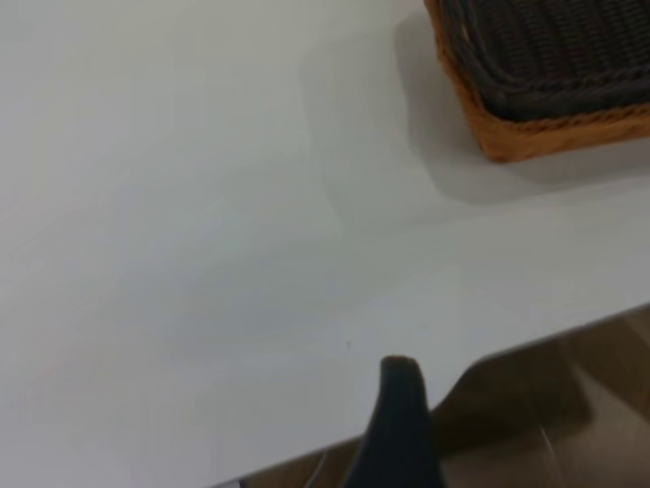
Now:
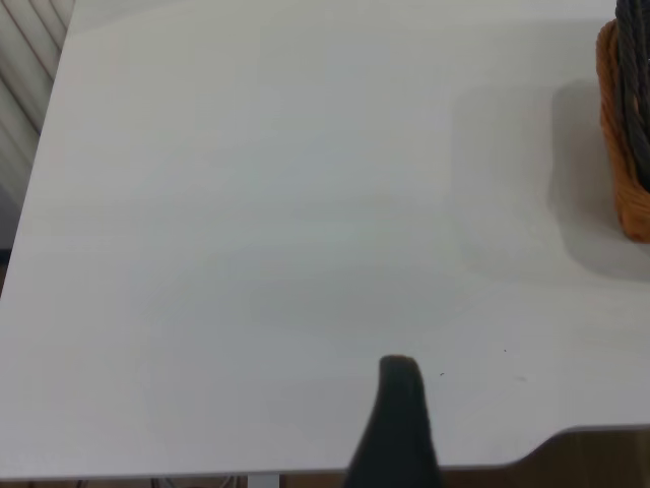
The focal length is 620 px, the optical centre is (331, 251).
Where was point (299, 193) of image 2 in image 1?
[159, 195]
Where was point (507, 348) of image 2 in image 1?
[403, 299]
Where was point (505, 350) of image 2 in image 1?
[402, 301]
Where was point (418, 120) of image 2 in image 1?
[265, 89]
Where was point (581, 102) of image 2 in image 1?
[419, 36]
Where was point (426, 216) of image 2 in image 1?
[296, 187]
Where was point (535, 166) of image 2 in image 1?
[390, 111]
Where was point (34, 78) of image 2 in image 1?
out of view
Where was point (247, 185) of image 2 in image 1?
[100, 200]
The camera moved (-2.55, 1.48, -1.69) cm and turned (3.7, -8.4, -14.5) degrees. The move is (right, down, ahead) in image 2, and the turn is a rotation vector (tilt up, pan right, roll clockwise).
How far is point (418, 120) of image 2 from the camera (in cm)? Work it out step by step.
Same point in image 1: (265, 89)
Lens distortion: small
With the camera's turn undone = (265, 89) rotated by (-3.7, 8.4, 14.5) degrees = (393, 131)
Parallax in x = 393 - 418 = -25 px
Pixels from centre = 393 - 331 = 62 px
Depth = (focal length * move right - pixels from centre * move ahead) / parallax = (620 * (-2.55) - 62 * (-1.69)) / (-25) = (-1581 - (-104.78)) / (-25) = -1476.22 / (-25) = 59.0 cm
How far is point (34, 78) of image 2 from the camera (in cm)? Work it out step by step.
Same point in image 1: out of view, so can't triangulate
Estimated depth: about 70.1 cm
